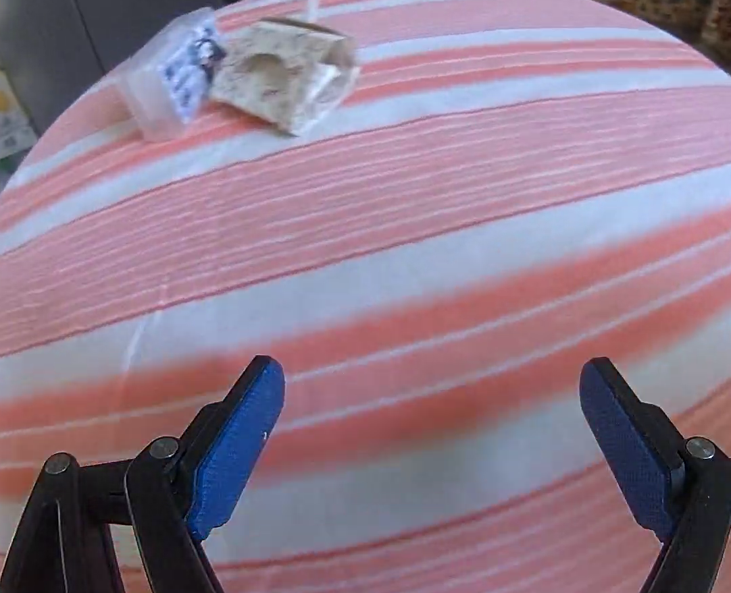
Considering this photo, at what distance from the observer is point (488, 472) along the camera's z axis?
0.111 meters

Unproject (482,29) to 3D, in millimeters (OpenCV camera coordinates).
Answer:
(82, -196, 251)

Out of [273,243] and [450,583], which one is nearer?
[450,583]

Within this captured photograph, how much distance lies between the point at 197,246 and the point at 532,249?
13.8cm

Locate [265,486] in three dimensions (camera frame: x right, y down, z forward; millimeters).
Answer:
(-32, 59, 117)

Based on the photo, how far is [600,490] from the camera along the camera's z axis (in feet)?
0.335

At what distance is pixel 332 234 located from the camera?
0.533 ft

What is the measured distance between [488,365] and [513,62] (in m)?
0.201

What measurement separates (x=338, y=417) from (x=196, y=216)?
0.114 meters

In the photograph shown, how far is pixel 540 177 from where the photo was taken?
0.166 m

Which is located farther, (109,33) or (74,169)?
(109,33)

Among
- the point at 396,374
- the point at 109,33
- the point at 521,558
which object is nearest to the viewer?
the point at 521,558

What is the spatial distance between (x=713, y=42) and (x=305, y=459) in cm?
103.9

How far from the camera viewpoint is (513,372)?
126 mm

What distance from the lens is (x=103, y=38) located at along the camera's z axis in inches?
27.34

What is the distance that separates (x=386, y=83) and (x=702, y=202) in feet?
0.617

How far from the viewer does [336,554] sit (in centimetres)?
10.5

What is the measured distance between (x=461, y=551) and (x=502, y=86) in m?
0.229

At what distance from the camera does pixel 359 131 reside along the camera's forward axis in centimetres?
19.7

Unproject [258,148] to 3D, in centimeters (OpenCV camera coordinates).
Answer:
(-5.7, -7.5, 20.1)

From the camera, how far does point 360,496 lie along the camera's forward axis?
113 millimetres

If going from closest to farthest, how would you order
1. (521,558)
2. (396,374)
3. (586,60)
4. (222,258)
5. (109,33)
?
1. (521,558)
2. (396,374)
3. (222,258)
4. (586,60)
5. (109,33)

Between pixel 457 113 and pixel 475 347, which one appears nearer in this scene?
pixel 475 347
